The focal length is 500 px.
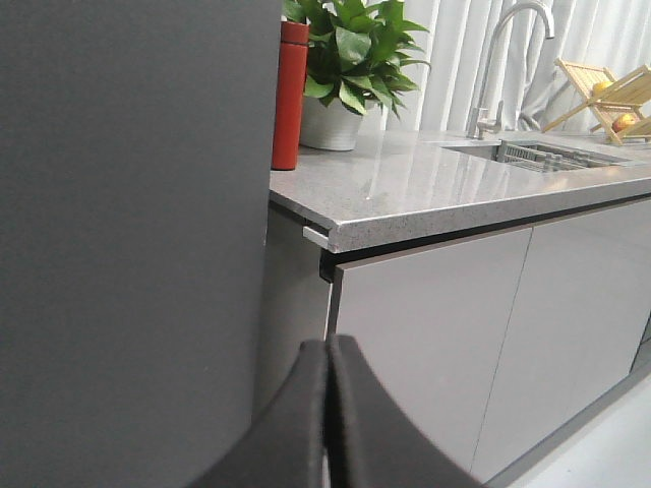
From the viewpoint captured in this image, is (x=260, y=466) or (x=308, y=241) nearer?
(x=260, y=466)

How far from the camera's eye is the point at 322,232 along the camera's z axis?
2.129ft

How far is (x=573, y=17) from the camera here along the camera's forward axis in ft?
6.259

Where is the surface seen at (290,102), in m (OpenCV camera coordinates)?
(-0.063, -0.212, 0.805)

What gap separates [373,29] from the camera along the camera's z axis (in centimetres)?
96.7

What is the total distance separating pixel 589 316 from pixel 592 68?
122.1 cm

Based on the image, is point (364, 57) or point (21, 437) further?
point (364, 57)

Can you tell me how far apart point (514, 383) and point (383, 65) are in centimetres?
75.4

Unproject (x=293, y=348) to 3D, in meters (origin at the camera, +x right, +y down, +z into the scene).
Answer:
(-0.055, 0.174, 0.755)

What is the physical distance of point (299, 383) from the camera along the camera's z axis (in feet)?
0.296

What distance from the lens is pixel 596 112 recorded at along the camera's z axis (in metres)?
1.863

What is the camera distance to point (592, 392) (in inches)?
58.91

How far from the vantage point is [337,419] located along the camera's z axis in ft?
0.287

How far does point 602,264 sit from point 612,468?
24.54 inches

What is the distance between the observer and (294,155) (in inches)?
33.73

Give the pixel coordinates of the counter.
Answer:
[448,187]

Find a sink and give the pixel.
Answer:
(539, 155)

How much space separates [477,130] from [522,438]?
89.8cm

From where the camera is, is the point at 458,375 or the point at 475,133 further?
the point at 475,133
